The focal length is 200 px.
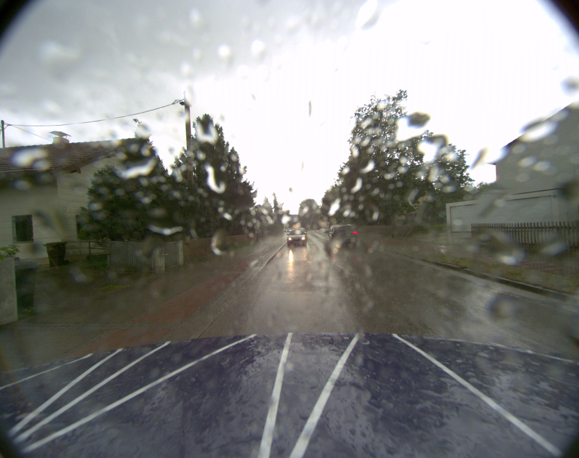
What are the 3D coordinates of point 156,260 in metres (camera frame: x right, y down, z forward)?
(-4.69, 1.01, 7.10)

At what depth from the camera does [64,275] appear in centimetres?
715

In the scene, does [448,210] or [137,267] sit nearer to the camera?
[137,267]

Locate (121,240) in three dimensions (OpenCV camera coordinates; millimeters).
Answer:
(-6817, 355, 8180)

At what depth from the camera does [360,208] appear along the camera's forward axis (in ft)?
90.6

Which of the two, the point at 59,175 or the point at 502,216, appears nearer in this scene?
the point at 59,175

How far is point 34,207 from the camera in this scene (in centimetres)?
846

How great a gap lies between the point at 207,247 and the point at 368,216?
23.5 meters

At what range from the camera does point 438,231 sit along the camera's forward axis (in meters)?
19.2

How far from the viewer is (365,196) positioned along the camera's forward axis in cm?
2315

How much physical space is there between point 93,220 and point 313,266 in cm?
844

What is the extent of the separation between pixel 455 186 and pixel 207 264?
23.1 m

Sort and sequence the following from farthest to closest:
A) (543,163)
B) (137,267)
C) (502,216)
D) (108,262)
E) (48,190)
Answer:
(543,163) → (502,216) → (48,190) → (137,267) → (108,262)

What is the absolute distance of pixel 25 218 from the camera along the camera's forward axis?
335 inches

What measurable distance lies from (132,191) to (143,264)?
2952mm

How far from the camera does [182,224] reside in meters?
8.69

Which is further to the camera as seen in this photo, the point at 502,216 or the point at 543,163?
the point at 543,163

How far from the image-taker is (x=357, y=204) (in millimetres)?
27601

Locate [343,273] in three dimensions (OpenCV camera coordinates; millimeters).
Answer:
(1881, 1487, 7248)

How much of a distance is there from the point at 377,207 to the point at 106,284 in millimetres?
28294

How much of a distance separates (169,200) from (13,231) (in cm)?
707

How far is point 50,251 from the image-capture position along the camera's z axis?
764 centimetres

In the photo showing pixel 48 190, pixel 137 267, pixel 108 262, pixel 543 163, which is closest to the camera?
pixel 108 262
